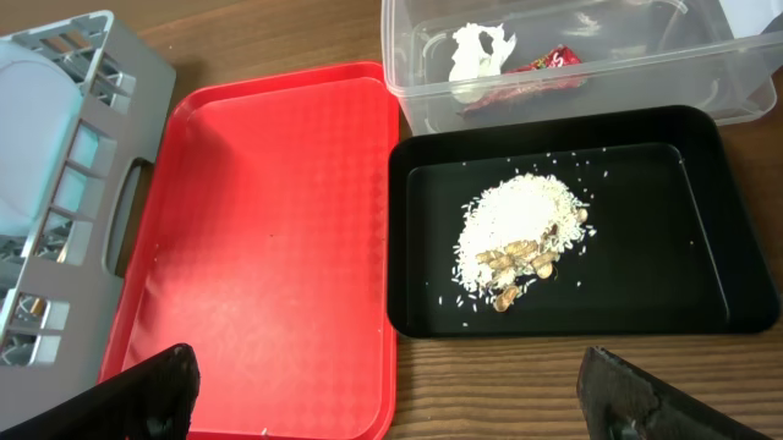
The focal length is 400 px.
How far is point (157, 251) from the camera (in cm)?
44.2
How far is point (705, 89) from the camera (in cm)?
31.4
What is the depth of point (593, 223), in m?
0.342
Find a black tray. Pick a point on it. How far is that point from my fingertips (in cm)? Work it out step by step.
Where the fingertips would meet: pixel (386, 365), depth ≈ 9.5 cm
Black tray: pixel (669, 274), depth ≈ 31.3 cm
Ahead = object depth - fingertip depth = 31.3 - 9.5 = 21.8 cm
Right of the fingertips ≈ 22.5 cm
Down from the fingertips ≈ 0.9 cm
Distance = √(ahead² + right² + down²) = √(21.8² + 22.5² + 0.9²) = 31.3 cm
